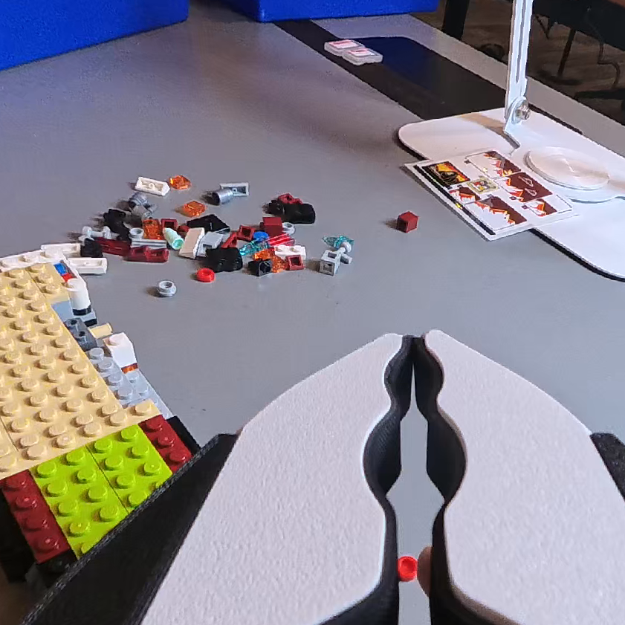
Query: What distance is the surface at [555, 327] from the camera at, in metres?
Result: 0.297 metres
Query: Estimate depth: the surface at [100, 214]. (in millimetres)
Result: 348 millimetres
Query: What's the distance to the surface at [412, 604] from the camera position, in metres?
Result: 0.179 metres
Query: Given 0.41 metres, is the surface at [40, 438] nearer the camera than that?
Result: yes
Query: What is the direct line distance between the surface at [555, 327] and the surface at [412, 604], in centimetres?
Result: 17.5 centimetres
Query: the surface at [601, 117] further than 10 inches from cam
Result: yes
